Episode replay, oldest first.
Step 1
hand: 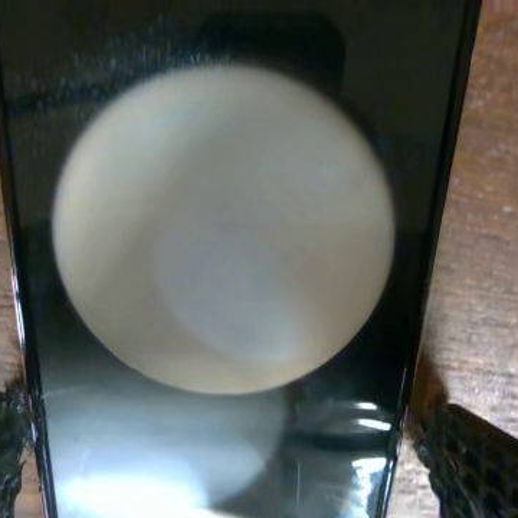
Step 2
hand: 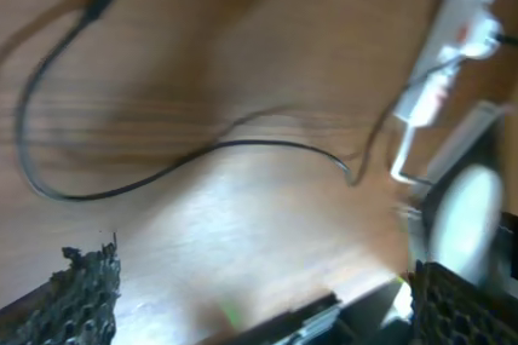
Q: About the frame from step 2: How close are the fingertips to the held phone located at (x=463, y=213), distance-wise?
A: 12.0 cm
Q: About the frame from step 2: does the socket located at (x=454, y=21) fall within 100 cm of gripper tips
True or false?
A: true
